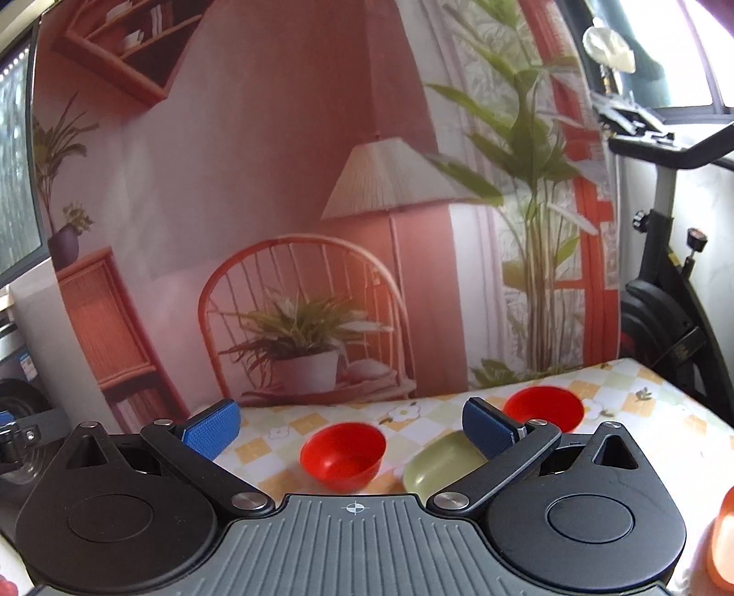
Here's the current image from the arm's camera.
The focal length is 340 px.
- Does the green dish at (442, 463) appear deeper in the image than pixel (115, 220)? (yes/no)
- No.
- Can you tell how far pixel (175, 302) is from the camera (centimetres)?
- It's about 63.6 cm away.
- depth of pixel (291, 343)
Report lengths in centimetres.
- Approximately 69.5 cm.
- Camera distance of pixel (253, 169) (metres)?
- Roughly 0.549 m.
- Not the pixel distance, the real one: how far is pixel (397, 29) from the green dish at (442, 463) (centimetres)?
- About 73.5 cm, straight-line.
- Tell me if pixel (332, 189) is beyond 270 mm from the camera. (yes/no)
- Yes.
